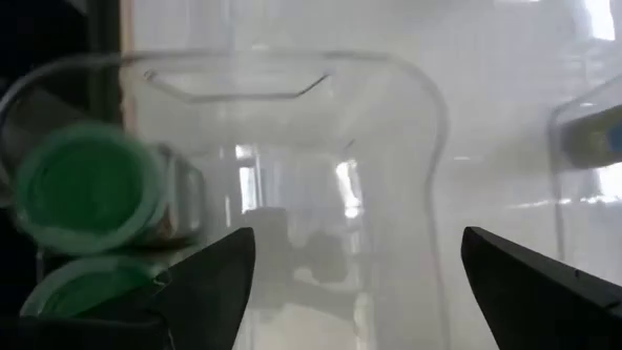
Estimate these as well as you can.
### If this photo were rotated 180 degrees, which would then sit nearer the top edge, the green-lidded jar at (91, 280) or the green lid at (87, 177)? Answer in JSON.
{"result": "the green-lidded jar"}

### If each object's y is its pixel distance from the top edge of the image, which is nearer zero, the green-lidded jar or the green lid? Answer in JSON.
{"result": "the green lid"}

### If someone wants the gripper to back off from the green lid, which way, right or left, should they move it in the camera's view? Answer in JSON.
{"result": "right"}

### Which side edge, right or left, could the green lid reach with the shorter sideways trip? Answer in JSON.
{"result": "left"}

### To push the green-lidded jar off the nearer of the photo's left and right edges, which side of it do I poke, right or left? Answer in JSON.
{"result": "right"}

